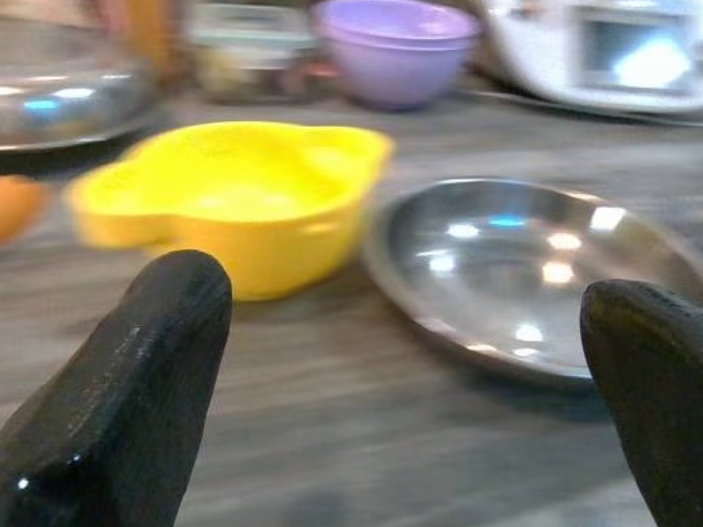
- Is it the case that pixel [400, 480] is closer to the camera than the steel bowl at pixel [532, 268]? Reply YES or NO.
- YES
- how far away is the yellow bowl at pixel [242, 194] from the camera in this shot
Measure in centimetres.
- It's roughly 27.9 centimetres from the lens.
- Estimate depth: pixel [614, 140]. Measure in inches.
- It's roughly 19.1 inches from the lens.
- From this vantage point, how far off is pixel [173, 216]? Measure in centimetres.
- It's roughly 20.2 centimetres from the lens.
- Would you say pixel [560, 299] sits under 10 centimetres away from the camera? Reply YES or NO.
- NO
